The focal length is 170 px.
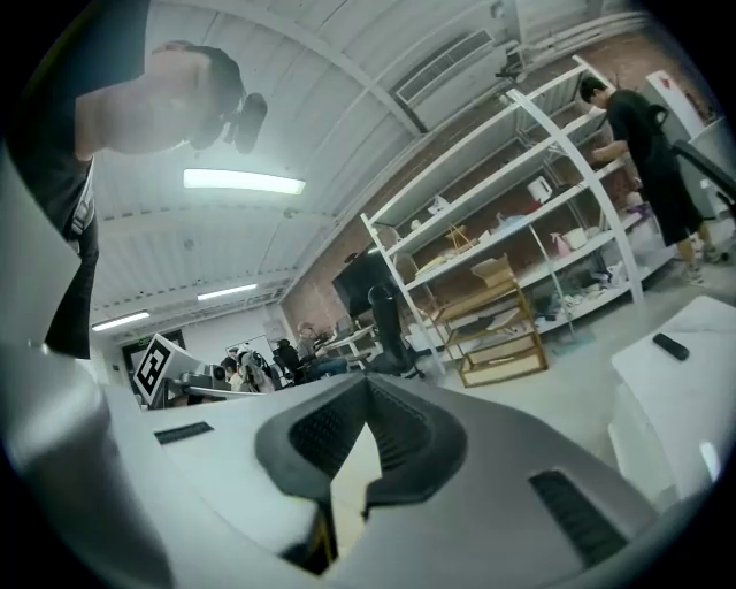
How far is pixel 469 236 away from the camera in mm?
1748

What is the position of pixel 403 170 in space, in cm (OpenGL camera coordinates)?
(47.0, 163.1, -206.8)

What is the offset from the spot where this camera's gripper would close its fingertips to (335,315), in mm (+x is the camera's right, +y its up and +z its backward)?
(-691, -475, -3471)

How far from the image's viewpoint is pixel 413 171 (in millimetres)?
1992

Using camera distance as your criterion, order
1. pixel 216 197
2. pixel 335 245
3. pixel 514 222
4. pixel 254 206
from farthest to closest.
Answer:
pixel 335 245 → pixel 254 206 → pixel 216 197 → pixel 514 222

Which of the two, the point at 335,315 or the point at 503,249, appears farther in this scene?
the point at 335,315

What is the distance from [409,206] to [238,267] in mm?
3163

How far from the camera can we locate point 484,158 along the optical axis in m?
1.387

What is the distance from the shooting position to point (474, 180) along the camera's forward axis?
1556mm

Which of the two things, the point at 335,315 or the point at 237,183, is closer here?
the point at 237,183

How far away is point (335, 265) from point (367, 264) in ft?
3.770

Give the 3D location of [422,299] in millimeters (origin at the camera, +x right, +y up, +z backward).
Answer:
(725, -122, -2263)

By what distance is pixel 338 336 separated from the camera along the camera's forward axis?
283.1 centimetres

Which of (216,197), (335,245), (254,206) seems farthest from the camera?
(335,245)

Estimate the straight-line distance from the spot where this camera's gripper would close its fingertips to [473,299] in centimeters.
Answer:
134.3

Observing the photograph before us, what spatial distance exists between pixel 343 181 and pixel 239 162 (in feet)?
4.720

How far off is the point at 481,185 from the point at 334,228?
2483 mm

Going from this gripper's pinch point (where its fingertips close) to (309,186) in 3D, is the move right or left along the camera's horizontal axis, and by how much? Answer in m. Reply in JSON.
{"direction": "left", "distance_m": 0.825}

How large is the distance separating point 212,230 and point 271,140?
1443 mm

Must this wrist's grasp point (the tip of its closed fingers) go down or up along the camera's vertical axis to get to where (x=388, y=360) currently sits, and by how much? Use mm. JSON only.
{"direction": "down", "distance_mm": 548}

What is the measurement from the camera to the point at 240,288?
3.058m

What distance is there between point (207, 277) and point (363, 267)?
283.7cm

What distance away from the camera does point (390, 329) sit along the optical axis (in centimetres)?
146.6

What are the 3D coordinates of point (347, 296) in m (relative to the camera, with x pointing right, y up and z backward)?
(-0.313, -0.085, -2.616)

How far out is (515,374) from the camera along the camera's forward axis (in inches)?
37.18

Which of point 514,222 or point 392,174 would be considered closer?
point 514,222

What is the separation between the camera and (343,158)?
1.946 meters
